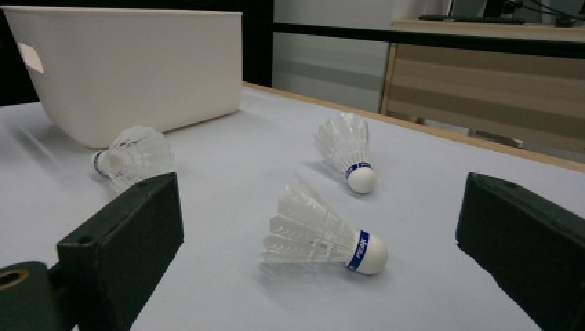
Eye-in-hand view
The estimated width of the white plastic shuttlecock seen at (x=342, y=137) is 44 mm.
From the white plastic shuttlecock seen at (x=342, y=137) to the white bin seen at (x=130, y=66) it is 248 mm.
